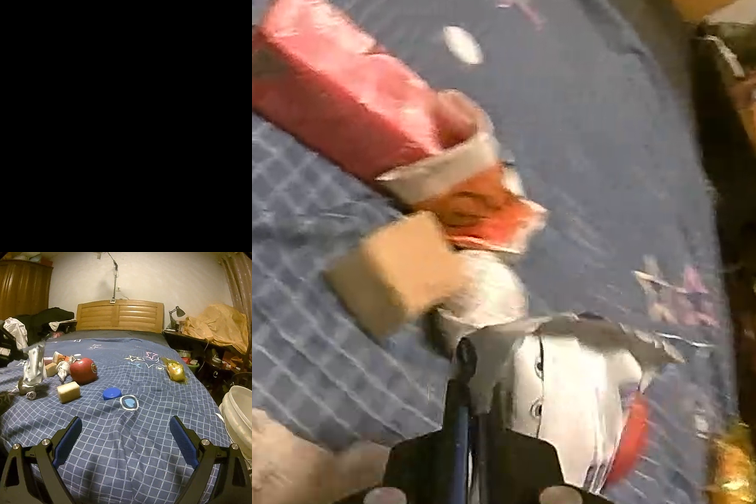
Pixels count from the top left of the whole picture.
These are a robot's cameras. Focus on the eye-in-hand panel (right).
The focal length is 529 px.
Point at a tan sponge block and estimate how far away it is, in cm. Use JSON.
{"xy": [397, 270], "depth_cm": 16.2}
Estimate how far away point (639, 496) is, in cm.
32.1
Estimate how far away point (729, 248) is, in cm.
145.3
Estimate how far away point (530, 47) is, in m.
0.464
